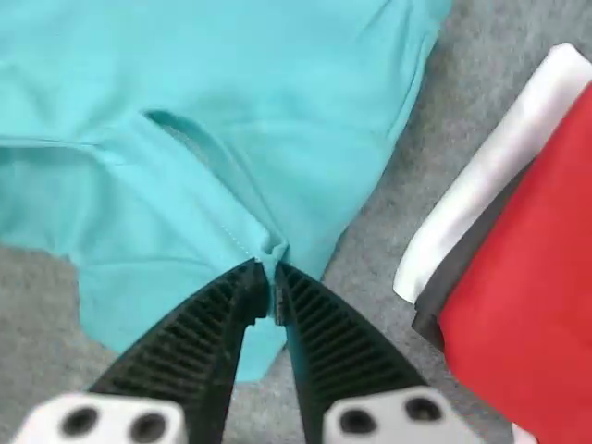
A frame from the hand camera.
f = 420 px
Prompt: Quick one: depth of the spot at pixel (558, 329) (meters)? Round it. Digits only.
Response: 0.19

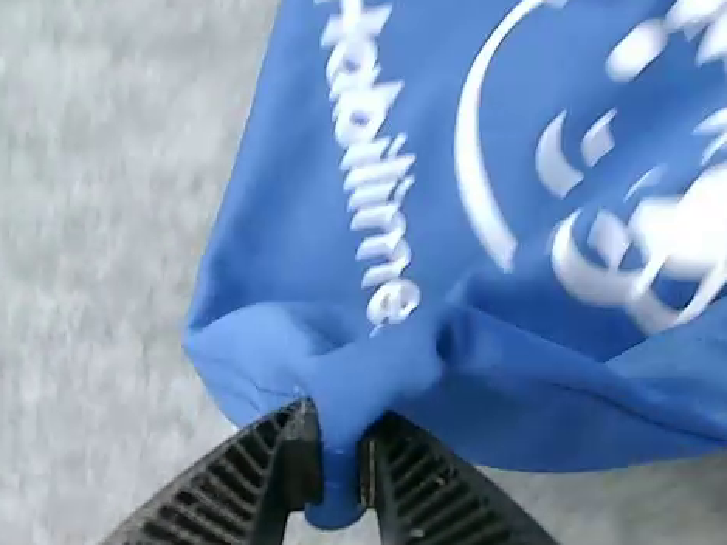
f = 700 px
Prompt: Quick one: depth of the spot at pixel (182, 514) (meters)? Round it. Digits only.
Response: 0.10

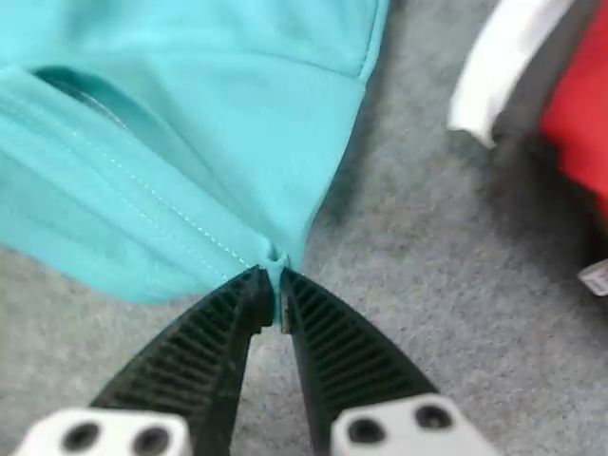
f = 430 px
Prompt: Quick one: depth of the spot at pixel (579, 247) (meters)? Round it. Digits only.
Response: 0.19

